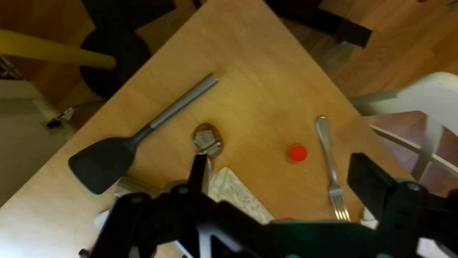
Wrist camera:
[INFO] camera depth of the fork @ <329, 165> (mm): 492
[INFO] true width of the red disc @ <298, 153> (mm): 36
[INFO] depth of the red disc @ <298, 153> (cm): 49.5
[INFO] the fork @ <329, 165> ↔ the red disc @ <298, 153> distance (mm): 61
